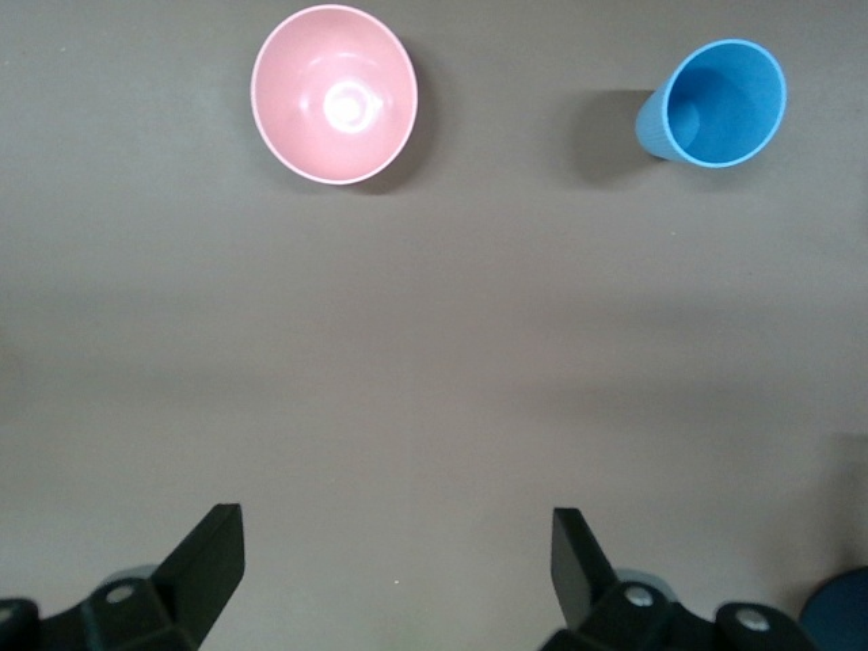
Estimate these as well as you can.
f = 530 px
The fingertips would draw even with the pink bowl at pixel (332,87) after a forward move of 33 cm.
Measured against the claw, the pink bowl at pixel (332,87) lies left.
